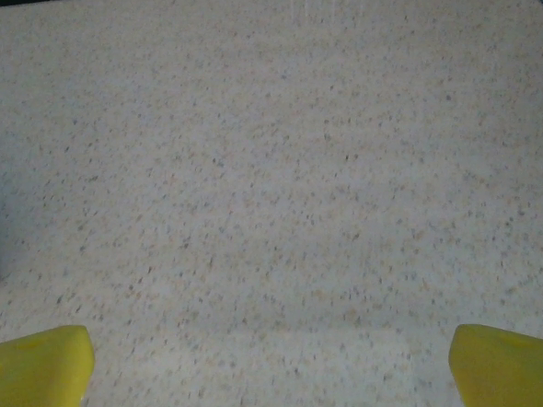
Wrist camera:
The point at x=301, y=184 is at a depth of 10.1 inches.
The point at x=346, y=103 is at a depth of 11.7 inches.
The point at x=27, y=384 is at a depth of 2.7 inches.
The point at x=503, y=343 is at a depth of 3.1 inches.
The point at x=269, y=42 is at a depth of 13.8 inches.
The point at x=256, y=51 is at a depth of 13.6 inches.
